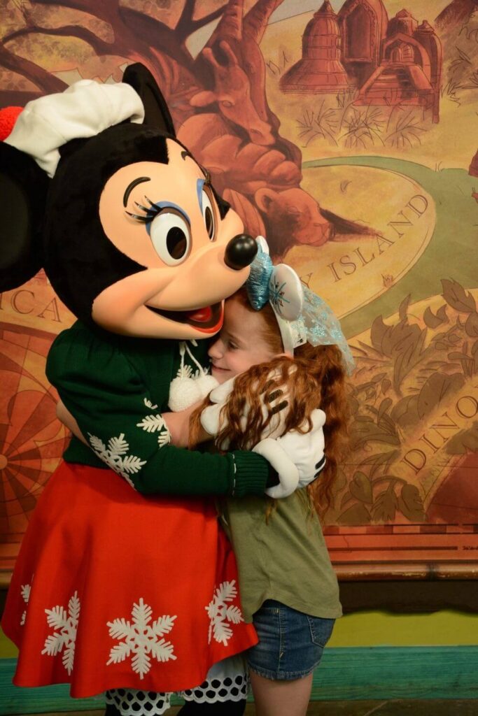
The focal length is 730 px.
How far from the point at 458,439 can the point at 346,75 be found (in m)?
1.06

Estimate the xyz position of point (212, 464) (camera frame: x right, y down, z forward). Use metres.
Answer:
(-0.04, 0.17, 1.18)

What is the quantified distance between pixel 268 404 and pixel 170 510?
0.25 metres

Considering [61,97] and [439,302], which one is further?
[439,302]

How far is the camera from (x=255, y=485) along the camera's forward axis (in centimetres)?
119

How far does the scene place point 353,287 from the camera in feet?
6.66

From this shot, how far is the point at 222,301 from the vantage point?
1.30 metres

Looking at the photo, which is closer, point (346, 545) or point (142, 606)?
point (142, 606)

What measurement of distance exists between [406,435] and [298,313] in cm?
95

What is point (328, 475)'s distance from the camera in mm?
1488

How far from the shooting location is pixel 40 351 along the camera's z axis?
1.99m

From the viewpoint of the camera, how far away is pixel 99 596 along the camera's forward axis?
3.93 feet

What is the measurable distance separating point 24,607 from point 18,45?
139 centimetres

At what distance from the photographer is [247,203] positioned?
1.98 metres

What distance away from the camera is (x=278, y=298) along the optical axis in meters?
1.27

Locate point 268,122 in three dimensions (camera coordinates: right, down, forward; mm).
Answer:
(79, -634, 1965)

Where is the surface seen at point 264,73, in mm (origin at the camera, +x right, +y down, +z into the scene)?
(69, -760, 1943)

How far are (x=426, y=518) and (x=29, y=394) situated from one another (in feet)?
3.85

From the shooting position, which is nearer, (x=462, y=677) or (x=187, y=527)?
(x=187, y=527)

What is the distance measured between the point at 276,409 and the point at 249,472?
4.4 inches

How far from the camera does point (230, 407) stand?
1201 millimetres
